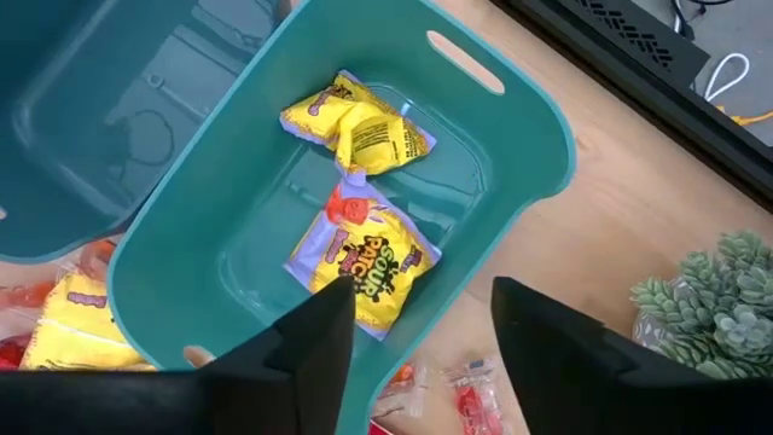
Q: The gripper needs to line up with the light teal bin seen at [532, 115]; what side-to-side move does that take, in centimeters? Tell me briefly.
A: Just about 5.7 centimetres to the right.
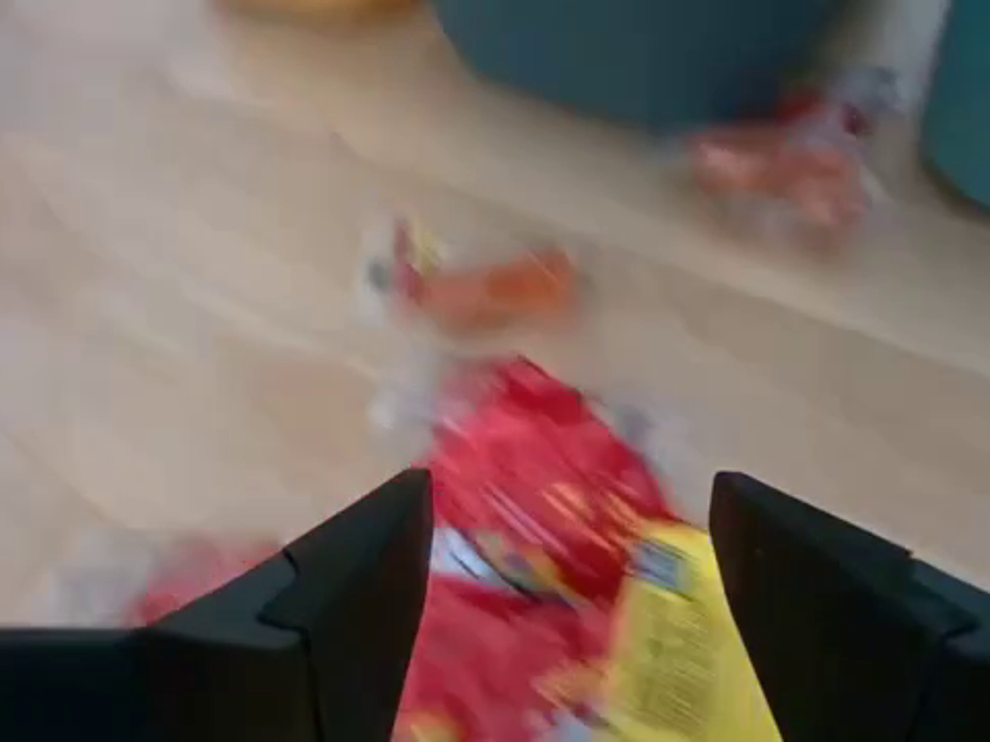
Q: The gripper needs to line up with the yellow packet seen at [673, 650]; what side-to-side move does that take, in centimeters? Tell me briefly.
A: Just about 1.9 centimetres to the right.
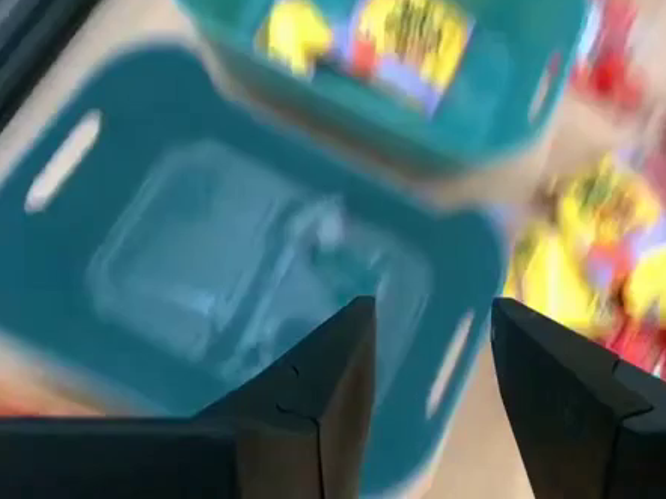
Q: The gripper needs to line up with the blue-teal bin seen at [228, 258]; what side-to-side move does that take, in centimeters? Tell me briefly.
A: Just about 10.7 centimetres to the left.
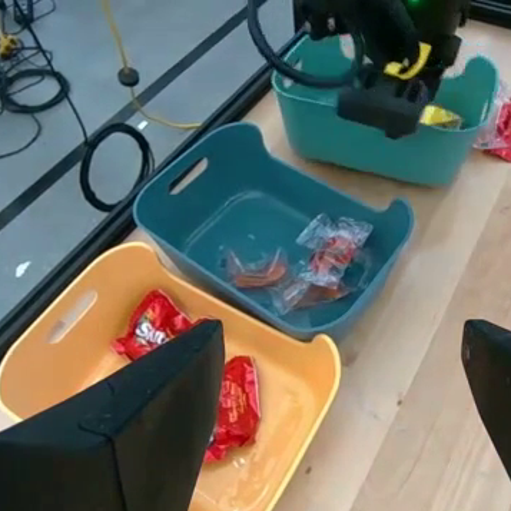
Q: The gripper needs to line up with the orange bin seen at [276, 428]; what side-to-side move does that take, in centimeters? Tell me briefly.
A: Just about 3.5 centimetres to the left.
